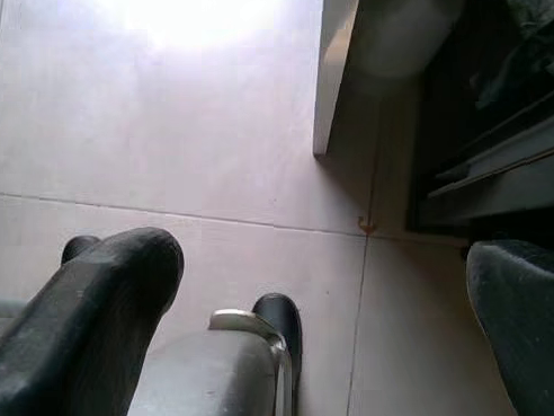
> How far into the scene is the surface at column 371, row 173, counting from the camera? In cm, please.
66.2 centimeters or so.
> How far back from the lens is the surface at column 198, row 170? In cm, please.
Looks like 68.0 centimeters.
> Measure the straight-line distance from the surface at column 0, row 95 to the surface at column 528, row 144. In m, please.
Roughly 0.714 meters.
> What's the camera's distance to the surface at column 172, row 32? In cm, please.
The surface at column 172, row 32 sits about 69.0 centimeters away.
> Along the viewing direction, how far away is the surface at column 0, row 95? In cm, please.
Depth: 69.4 centimeters.
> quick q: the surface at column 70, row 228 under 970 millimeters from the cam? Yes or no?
yes
